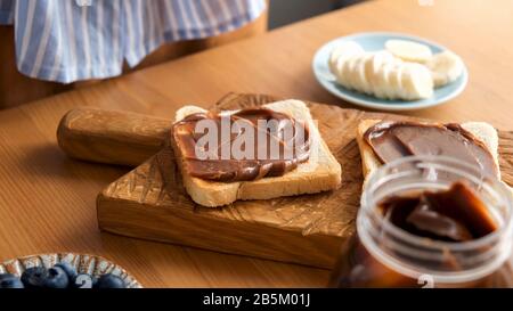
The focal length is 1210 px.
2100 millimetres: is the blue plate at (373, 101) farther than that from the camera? No.
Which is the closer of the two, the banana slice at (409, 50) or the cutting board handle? Pretty sure it's the cutting board handle.
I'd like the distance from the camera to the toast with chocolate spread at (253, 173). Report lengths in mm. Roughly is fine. I'd estimate 806 millimetres.
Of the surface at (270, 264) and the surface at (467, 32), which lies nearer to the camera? Going with the surface at (270, 264).
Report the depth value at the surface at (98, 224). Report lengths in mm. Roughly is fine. Depth: 826 millimetres.
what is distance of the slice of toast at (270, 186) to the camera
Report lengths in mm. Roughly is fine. Looks like 809 millimetres.
